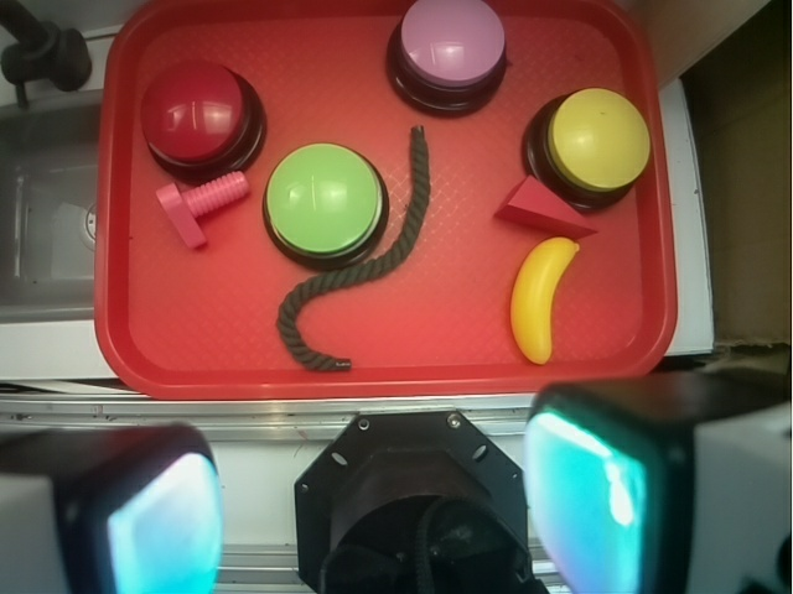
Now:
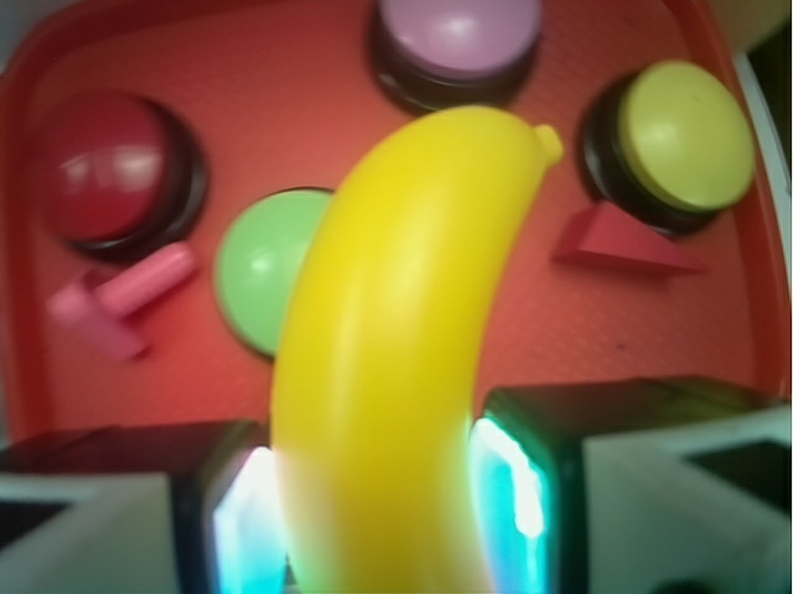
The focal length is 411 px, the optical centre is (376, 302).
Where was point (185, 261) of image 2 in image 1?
[244, 184]
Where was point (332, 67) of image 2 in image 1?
[360, 67]
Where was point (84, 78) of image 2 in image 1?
[182, 50]
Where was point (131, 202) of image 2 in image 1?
[213, 139]
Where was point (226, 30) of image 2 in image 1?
[289, 31]
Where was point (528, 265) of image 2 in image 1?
[478, 219]
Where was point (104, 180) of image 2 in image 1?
[197, 122]
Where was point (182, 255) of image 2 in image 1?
[243, 180]
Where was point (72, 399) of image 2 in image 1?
[146, 273]
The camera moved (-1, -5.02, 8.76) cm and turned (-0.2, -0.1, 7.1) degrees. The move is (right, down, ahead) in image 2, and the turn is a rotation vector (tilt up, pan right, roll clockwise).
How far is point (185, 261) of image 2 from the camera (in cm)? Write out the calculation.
Same point in image 1: (244, 184)
Lens distortion: small
With the camera's turn undone = (244, 184) rotated by (0.2, 0.1, -7.1) degrees = (231, 200)
Shift in y = 200 − 261 = -61 px
Pixels from centre = 200 − 302 = -102 px
Depth = (focal length × move down − pixels from centre × move ahead) ÷ shift = (411 × (-5.02) − (-102) × 8.76) ÷ (-61) = (-2063.22 − (-893.52)) ÷ (-61) = -1169.7 ÷ (-61) = 19.2 cm
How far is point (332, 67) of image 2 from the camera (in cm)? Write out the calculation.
Same point in image 1: (360, 67)
Lens distortion: small
With the camera's turn undone = (360, 67) rotated by (0.2, 0.1, -7.1) degrees = (332, 69)
Shift in y = 69 − 67 = 2 px, too small to triangulate
Depth ≈ 20.6 cm
